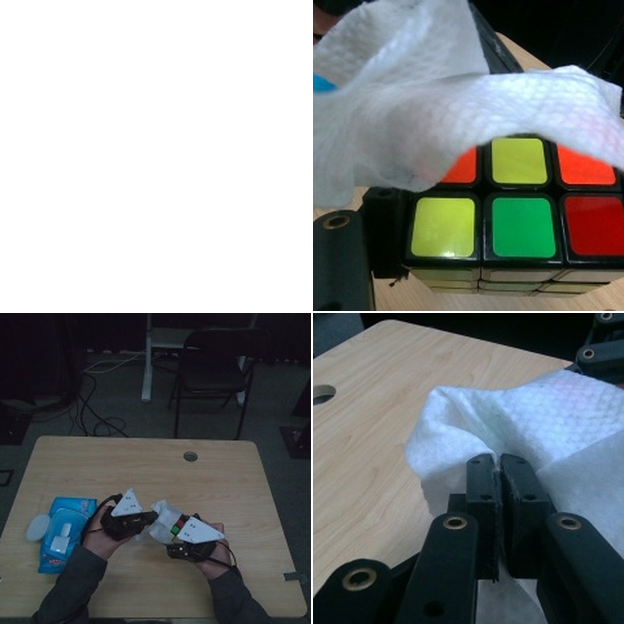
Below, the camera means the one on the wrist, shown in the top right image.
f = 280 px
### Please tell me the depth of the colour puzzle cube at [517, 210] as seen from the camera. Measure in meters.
0.076 meters.

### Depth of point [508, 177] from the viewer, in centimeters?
8.2 centimeters.

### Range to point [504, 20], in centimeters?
163.6 centimeters.

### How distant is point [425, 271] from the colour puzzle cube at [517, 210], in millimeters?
29 millimeters.

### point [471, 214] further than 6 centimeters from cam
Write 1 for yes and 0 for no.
1

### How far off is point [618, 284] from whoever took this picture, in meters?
0.227 meters.

